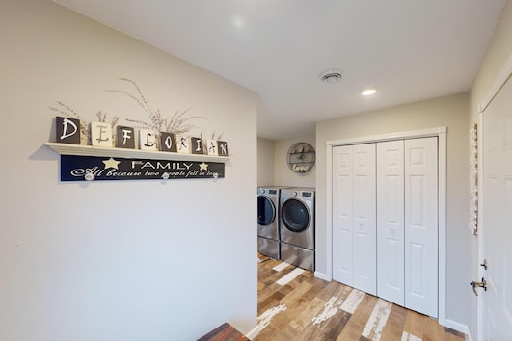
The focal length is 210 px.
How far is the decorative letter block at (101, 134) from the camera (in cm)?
105.3
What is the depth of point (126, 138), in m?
1.134
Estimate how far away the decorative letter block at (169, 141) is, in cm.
130.8
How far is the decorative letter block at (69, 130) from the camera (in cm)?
96.9
